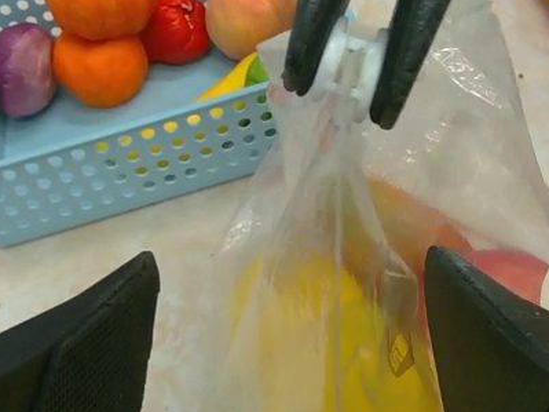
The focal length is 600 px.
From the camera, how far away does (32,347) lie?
88 mm

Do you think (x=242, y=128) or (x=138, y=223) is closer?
(x=242, y=128)

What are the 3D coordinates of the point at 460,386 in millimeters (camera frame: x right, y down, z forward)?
(37, 35, 117)

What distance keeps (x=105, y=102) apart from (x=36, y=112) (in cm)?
6.0

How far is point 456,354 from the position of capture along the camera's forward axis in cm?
12.0

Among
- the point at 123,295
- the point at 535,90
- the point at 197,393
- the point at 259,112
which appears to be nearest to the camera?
the point at 123,295

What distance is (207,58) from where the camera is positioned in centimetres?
51.4

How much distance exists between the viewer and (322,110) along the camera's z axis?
0.333 feet

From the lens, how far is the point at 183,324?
1.203 feet

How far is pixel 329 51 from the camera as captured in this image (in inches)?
3.71

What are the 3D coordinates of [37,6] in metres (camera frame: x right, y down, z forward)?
(-0.198, -0.167, 0.496)

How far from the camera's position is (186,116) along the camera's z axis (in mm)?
364

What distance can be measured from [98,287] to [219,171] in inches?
11.92

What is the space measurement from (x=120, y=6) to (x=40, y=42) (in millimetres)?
77

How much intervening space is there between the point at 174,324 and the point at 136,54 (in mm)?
228

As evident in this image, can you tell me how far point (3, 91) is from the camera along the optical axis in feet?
1.512

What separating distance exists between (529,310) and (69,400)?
0.077 metres

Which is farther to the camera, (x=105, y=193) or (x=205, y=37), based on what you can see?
(x=205, y=37)

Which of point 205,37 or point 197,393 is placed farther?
point 205,37

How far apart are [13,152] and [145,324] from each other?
15.82 inches

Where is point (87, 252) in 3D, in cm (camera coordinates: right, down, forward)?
(-12.8, 3.2, 41.3)

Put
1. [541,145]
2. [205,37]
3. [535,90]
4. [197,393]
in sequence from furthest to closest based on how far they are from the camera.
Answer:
[205,37] → [535,90] → [541,145] → [197,393]

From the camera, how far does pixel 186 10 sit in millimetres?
483
